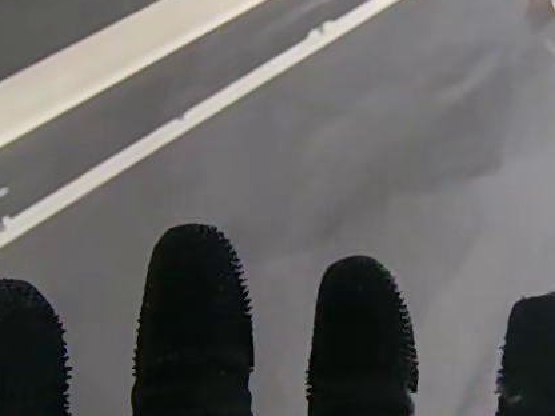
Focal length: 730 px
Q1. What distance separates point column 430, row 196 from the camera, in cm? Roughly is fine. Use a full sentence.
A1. Looking through the camera, point column 430, row 196 is about 74 cm away.

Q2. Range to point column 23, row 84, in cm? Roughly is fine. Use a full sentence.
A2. Point column 23, row 84 has a depth from the camera of 57 cm.

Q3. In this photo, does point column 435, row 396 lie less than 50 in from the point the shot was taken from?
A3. yes

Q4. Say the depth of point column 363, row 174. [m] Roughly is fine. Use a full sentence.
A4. Point column 363, row 174 sits 0.71 m from the camera.

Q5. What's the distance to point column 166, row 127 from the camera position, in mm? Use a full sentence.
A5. The distance between the lens and point column 166, row 127 is 621 mm.

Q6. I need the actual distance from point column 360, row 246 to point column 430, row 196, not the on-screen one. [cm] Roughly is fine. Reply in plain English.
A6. Straight-line distance, point column 360, row 246 to point column 430, row 196: 10 cm.

